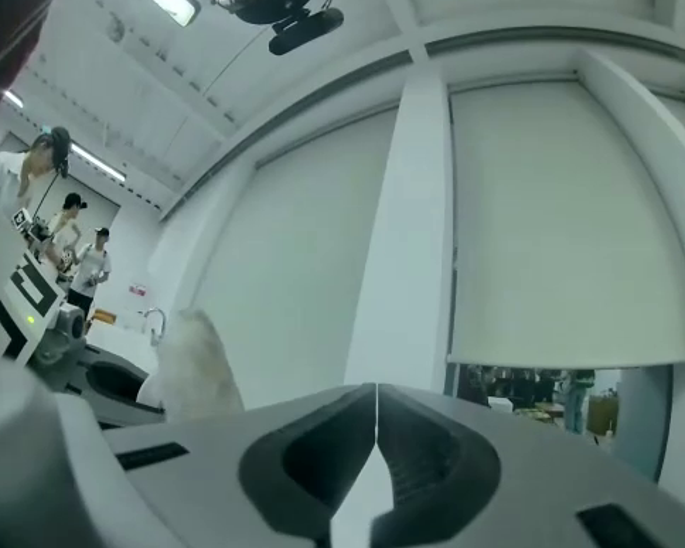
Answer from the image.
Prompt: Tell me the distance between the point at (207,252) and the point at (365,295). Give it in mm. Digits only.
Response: 1583

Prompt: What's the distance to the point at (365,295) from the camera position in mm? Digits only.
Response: 519

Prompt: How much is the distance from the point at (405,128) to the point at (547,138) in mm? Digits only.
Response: 571

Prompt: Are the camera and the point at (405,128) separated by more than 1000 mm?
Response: nope

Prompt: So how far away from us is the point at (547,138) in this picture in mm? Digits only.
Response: 510

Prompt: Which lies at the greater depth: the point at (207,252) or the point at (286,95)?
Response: point at (207,252)

